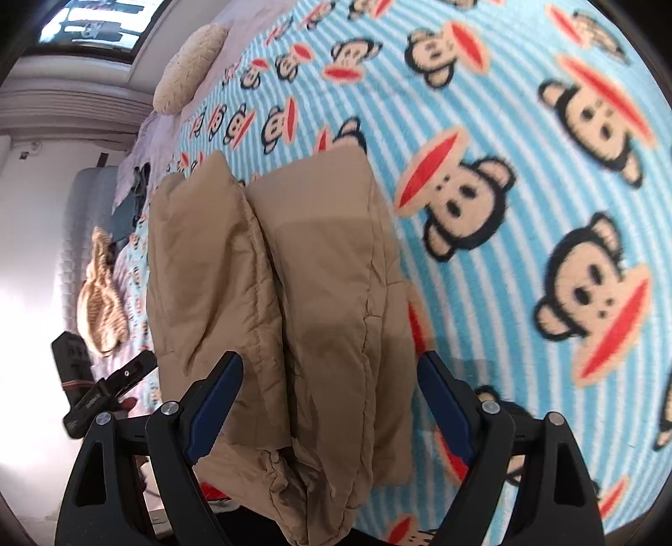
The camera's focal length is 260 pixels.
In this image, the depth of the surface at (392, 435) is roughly 139 millimetres.
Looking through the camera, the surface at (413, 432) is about 148 millimetres away.
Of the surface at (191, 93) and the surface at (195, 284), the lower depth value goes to the surface at (195, 284).
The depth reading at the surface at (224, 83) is 378 millimetres.
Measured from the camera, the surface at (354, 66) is 183 millimetres away.
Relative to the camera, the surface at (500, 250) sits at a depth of 120 millimetres.
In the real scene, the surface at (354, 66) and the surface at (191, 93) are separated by 642 millimetres, point to point.
